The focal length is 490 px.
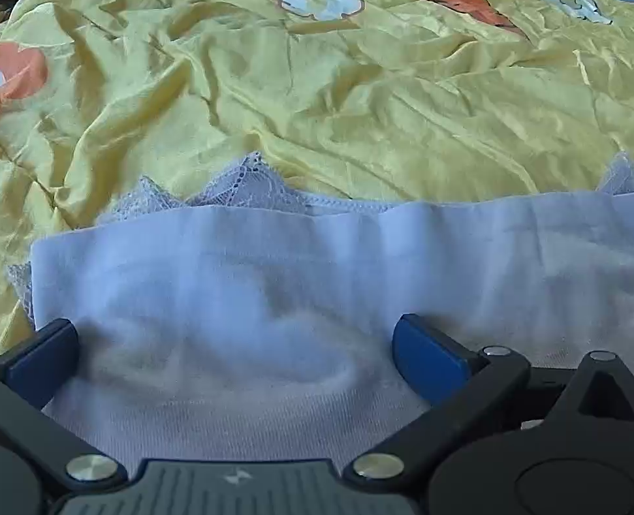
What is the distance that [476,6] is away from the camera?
0.376 metres

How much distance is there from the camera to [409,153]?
0.699ft

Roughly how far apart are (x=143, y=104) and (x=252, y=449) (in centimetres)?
17.1

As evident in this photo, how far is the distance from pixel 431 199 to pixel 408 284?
47 millimetres

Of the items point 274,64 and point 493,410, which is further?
point 274,64

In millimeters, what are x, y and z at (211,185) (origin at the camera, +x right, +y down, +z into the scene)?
(-40, -28, 182)

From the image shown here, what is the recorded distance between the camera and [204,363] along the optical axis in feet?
0.441

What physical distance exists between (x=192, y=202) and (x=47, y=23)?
0.179 metres

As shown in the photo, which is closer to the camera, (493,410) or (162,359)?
(493,410)

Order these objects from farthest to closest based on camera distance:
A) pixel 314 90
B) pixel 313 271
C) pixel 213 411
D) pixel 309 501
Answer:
pixel 314 90 > pixel 313 271 > pixel 213 411 > pixel 309 501

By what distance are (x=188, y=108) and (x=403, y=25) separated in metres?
0.176

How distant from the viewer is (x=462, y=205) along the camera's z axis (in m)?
0.186

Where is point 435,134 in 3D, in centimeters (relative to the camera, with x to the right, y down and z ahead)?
(5.8, -5.8, 22.6)

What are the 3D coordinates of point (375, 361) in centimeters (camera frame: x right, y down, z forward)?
(1.8, 3.0, 14.0)

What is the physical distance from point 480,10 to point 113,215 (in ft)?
1.177

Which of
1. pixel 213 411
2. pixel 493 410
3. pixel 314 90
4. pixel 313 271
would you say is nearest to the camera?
pixel 493 410

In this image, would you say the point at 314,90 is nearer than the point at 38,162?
No

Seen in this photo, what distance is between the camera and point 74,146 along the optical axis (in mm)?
195

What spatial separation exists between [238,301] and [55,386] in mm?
61

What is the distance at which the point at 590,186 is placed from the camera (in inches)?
8.41

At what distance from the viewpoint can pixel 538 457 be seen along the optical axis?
0.209 feet

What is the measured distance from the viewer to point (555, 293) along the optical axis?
0.528 ft

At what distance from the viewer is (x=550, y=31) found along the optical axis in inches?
14.07
